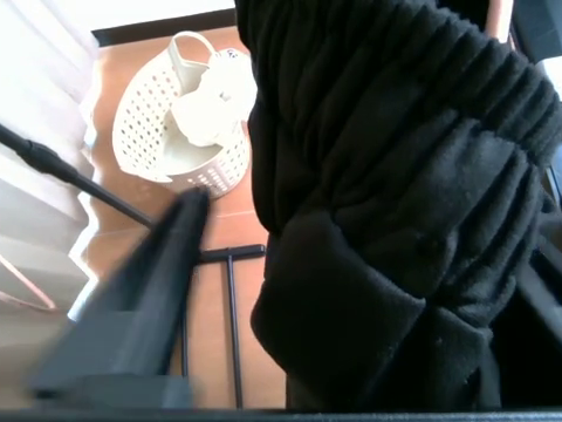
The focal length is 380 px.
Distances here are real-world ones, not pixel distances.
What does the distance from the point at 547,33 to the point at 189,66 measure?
105.5 cm

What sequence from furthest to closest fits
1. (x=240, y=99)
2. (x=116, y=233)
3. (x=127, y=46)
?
(x=127, y=46), (x=116, y=233), (x=240, y=99)

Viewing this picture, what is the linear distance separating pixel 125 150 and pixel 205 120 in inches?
10.17

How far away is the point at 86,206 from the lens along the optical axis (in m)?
1.43

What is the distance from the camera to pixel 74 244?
1354mm

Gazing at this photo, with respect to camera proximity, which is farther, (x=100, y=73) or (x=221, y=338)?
(x=100, y=73)

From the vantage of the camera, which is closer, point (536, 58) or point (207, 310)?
point (536, 58)

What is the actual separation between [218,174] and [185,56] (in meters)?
0.39

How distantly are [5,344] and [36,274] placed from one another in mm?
202

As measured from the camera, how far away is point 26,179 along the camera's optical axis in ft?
3.73

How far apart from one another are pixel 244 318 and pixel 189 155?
0.62 metres

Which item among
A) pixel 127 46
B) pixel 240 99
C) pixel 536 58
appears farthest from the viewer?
pixel 127 46

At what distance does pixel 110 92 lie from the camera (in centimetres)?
160.4

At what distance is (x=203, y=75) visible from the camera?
1140 millimetres

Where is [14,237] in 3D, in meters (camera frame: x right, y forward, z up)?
(-0.755, 1.102, -0.075)

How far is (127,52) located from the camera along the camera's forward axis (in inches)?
65.16

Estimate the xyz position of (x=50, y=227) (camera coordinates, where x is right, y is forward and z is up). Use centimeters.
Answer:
(-72.8, 123.0, -5.4)

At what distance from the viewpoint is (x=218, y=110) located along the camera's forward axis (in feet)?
3.73

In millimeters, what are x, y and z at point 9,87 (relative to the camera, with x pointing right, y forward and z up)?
(-783, 1124, 358)

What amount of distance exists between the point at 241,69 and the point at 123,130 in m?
0.41

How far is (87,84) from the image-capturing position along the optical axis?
155.6 cm

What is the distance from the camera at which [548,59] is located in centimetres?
37.3
